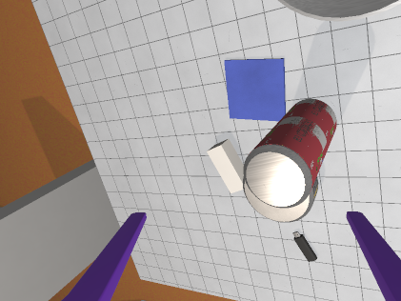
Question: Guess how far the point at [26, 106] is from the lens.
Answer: ~173.3 centimetres

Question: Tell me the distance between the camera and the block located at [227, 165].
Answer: ~37.7 centimetres

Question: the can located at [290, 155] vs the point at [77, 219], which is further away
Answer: The point at [77, 219]

